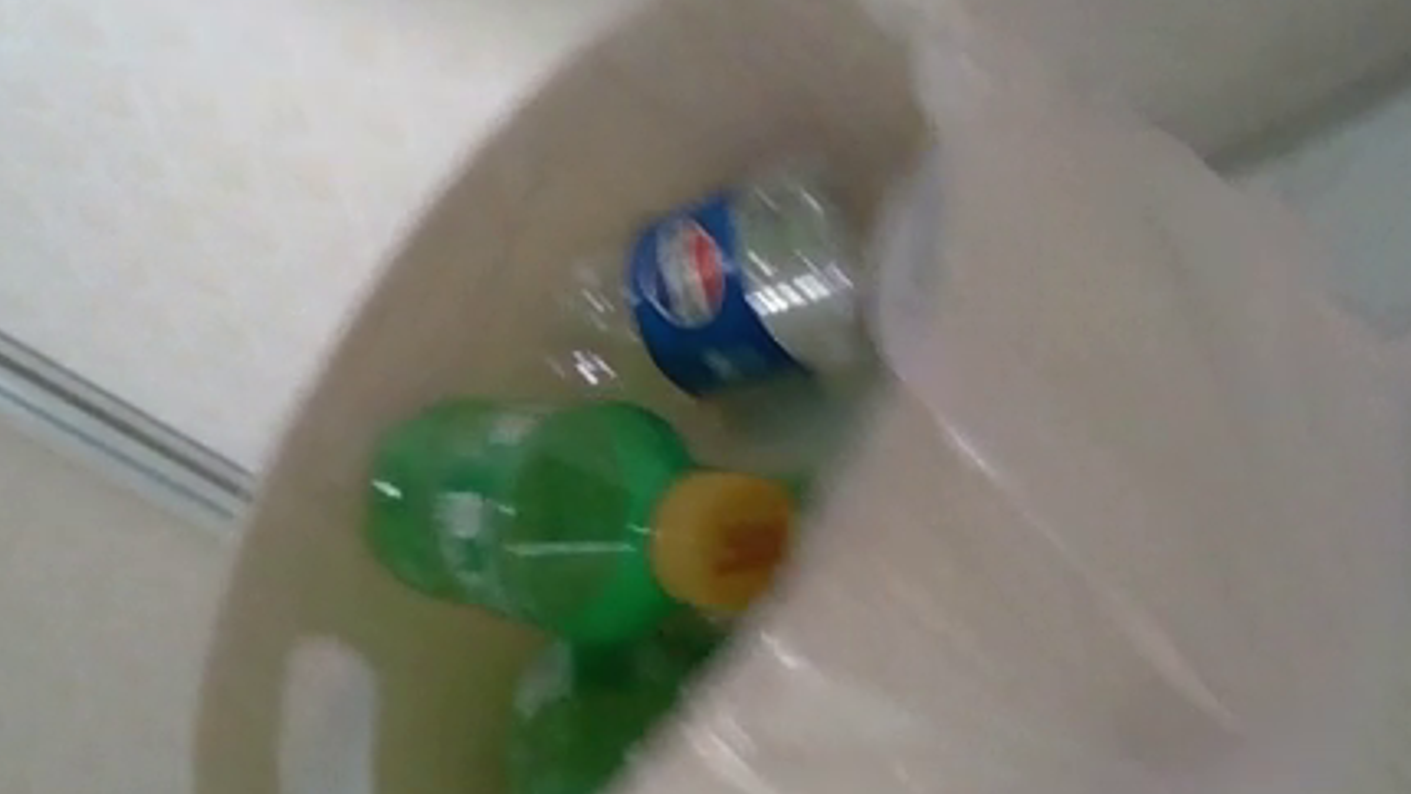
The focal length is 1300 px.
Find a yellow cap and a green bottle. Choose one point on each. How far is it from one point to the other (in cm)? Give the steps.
Yellow cap: pixel (723, 526), depth ≈ 28.8 cm
Green bottle: pixel (575, 523), depth ≈ 31.2 cm
Gap in the image plane ≈ 3.4 cm
Depth gap = 31.2 - 28.8 = 2.4 cm
Straight-line distance = sqrt(gap in the image plane^2 + depth gap^2) = sqrt(3.4^2 + 2.4^2) = 4.2 cm
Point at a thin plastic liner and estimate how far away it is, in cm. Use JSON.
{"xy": [1137, 510], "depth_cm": 18.7}
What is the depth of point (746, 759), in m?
0.186
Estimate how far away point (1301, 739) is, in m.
0.188
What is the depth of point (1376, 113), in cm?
53.2
